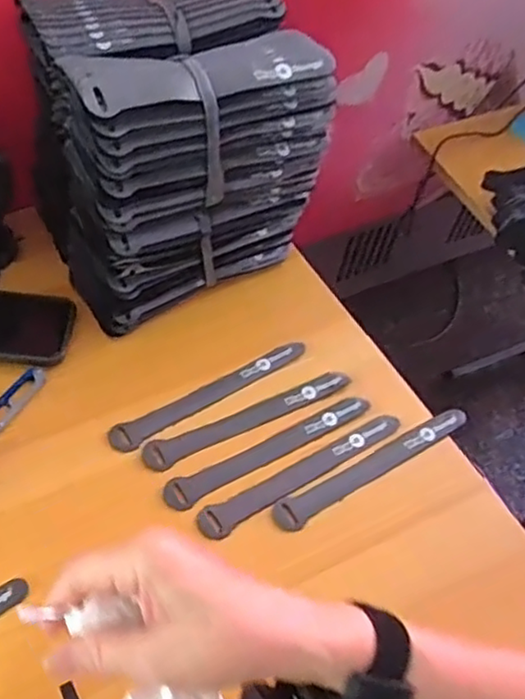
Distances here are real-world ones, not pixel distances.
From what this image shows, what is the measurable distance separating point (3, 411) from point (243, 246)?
0.266 meters

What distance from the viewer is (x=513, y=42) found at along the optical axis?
0.933 meters

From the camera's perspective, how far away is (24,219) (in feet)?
2.203

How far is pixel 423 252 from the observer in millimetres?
1480

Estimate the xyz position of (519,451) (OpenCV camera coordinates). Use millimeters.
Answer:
(475, 196, 1258)

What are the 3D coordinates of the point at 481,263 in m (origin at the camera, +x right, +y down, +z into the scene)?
(0.441, -0.165, 1.431)

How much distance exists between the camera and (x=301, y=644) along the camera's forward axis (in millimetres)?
280

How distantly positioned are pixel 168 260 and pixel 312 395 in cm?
17.4

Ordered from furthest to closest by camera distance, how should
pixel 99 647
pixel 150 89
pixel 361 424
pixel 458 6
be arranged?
pixel 458 6
pixel 361 424
pixel 150 89
pixel 99 647

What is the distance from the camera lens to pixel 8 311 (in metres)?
0.847

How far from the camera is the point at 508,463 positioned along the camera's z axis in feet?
4.100

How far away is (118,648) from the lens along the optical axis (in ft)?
0.901

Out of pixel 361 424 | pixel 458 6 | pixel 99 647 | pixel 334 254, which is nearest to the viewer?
pixel 99 647

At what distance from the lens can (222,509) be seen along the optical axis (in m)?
0.505

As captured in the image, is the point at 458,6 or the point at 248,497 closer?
the point at 248,497

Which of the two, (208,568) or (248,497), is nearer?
(208,568)

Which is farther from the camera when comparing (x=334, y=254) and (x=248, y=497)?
(x=334, y=254)

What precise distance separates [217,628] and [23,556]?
24.8 cm

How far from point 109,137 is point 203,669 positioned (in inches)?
14.49

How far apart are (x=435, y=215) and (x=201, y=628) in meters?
1.287

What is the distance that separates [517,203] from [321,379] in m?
0.339

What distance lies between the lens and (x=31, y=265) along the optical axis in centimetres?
64.4

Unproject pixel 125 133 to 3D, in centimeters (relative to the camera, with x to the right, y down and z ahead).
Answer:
(-9.9, -15.1, 48.9)
